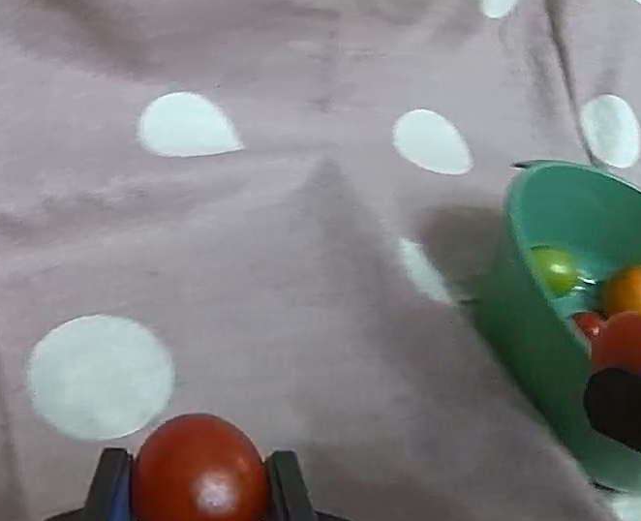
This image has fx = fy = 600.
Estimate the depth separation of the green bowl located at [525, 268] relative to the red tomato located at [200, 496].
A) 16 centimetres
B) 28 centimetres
A)
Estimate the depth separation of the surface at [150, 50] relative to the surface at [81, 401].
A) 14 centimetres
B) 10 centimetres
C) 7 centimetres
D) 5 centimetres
B)
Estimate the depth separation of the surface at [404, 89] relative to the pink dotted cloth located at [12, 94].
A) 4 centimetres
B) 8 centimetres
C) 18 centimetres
C)
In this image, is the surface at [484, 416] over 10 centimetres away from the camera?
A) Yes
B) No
A)
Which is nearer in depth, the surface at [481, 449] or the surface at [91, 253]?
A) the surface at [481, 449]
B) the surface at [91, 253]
A)
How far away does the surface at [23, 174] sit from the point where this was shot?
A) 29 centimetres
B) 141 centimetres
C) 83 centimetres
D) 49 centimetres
A)
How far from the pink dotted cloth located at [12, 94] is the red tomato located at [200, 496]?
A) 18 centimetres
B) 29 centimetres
B)
